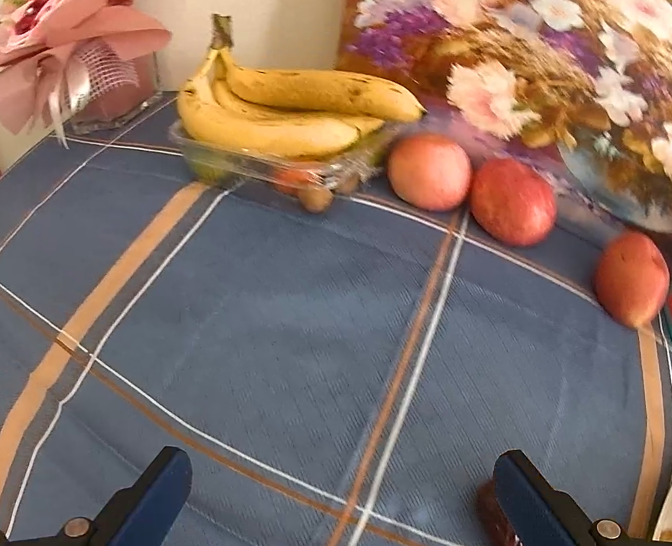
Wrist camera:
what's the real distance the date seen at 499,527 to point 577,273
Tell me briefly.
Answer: roughly 23.5 cm
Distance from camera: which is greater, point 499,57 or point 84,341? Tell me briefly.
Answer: Point 499,57 is further away.
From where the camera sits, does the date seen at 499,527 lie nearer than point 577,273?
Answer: yes
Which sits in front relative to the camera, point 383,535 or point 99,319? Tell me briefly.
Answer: That would be point 383,535.
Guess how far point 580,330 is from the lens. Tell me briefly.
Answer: About 23.7 cm from the camera.
